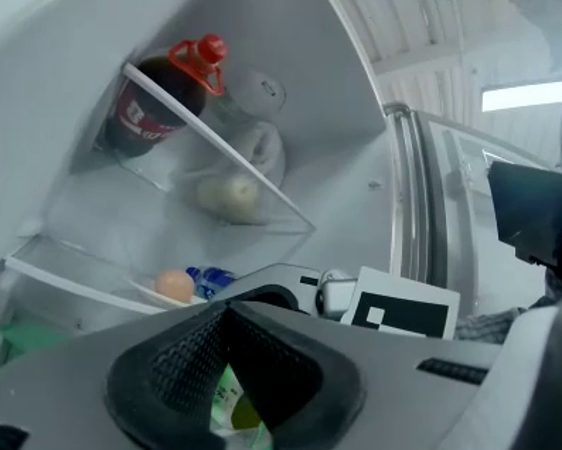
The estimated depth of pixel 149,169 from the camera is 39.4 centimetres.
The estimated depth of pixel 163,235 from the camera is 43.3 centimetres.
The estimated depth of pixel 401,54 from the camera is 130.7 centimetres.
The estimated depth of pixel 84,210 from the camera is 28.9 centimetres.
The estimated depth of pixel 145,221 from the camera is 39.5 centimetres.
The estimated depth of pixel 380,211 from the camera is 37.8 centimetres.
